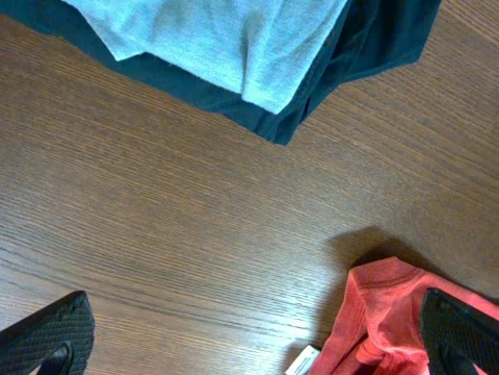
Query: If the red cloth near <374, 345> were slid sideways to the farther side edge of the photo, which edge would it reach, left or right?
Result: left
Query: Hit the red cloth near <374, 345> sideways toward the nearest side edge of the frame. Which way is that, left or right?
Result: right
